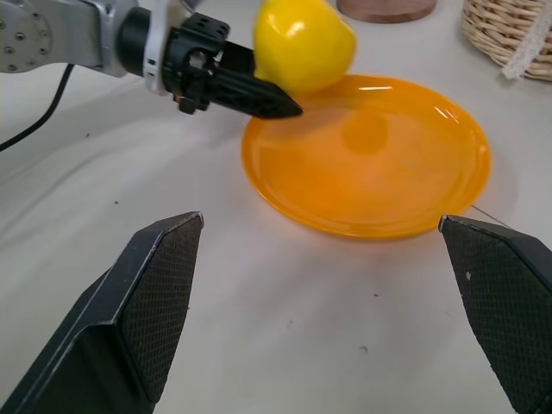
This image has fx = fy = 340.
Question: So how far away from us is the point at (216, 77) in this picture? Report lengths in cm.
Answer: 24.8cm

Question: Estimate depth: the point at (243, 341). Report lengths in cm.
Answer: 20.3cm

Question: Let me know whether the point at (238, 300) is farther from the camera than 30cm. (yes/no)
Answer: No

